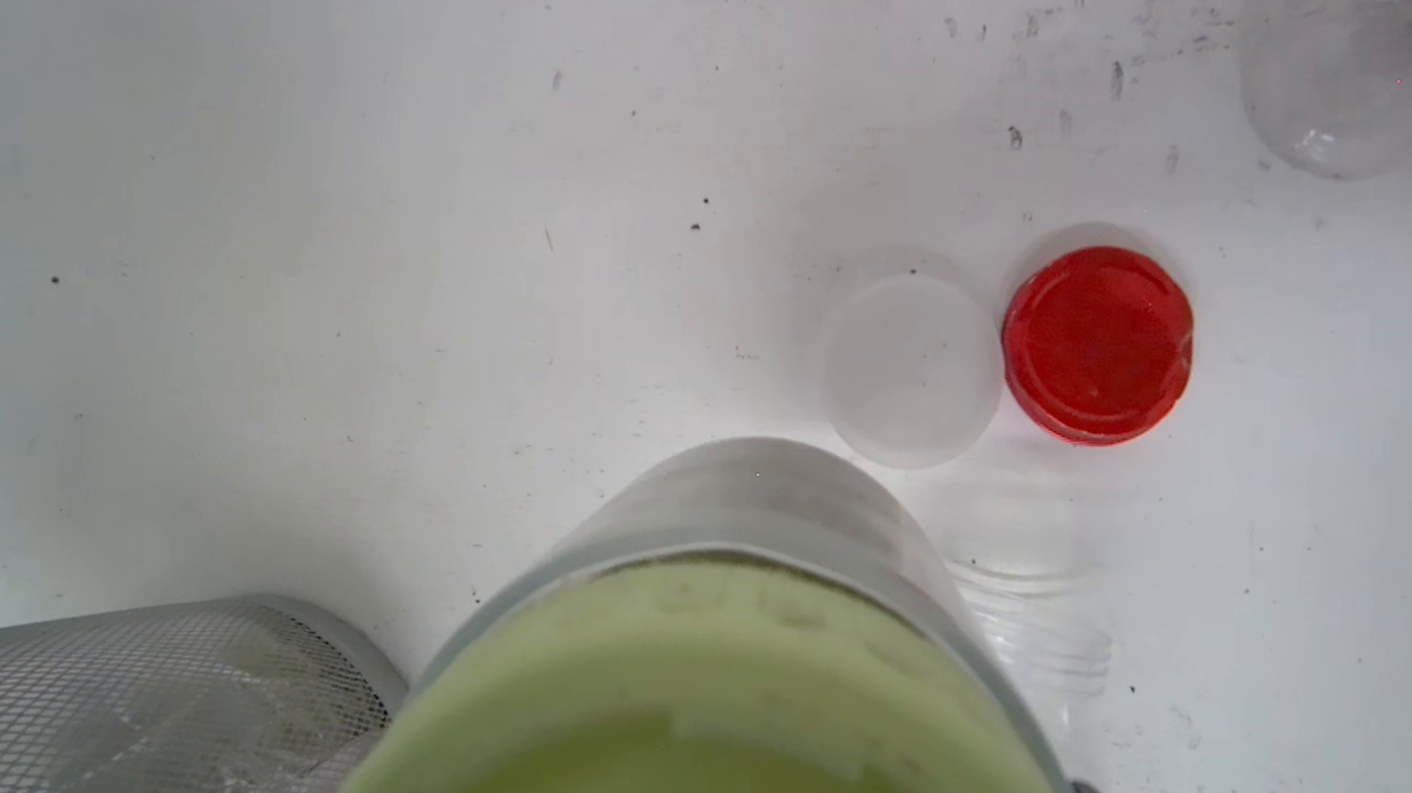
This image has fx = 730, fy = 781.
Not the length, the width: how wide is the white lid at (914, 371)?
2.6 inches.
What's the camera's distance to the white lid at (914, 371)?
10.7 inches.
How far from the camera would you say the loose red lid at (1097, 346) is?
10.0 inches.
